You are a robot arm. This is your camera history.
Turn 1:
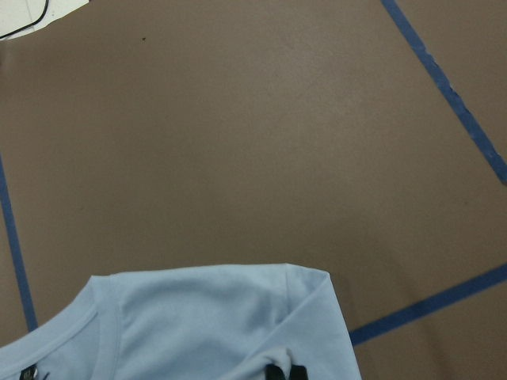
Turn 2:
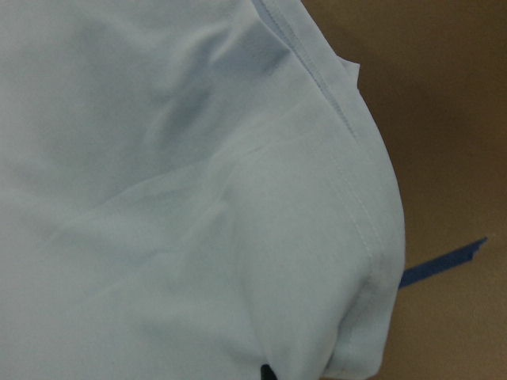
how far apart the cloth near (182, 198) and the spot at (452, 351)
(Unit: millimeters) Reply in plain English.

roughly 200mm

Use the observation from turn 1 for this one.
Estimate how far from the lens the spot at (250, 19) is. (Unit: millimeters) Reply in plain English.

343mm from the camera.

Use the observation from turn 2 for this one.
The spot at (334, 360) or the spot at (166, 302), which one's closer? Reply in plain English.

The spot at (334, 360).

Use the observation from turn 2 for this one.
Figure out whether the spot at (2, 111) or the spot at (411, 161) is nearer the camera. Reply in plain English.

I'd say the spot at (411, 161).

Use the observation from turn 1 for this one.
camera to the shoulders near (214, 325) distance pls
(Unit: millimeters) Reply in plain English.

275mm.

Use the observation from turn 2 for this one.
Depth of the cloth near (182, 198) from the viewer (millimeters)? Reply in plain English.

Estimated at 248mm.

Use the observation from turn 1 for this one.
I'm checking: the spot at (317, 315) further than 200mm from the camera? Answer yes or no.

Yes

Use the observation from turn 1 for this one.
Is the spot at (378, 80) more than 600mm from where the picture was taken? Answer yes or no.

No

